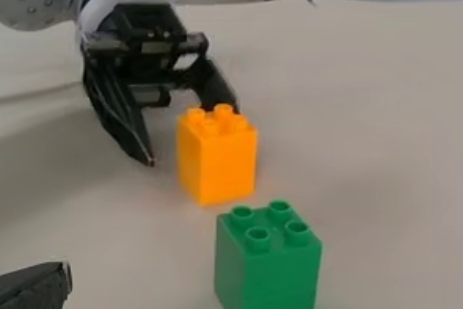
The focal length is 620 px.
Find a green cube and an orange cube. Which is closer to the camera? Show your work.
Green cube: at (267, 247), depth ≈ 22.2 cm
Orange cube: at (218, 141), depth ≈ 30.4 cm
Depths: 22.2 < 30.4
Closer to the camera: green cube
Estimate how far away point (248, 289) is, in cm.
22.5
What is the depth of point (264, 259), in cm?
22.1
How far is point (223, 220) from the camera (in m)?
0.238
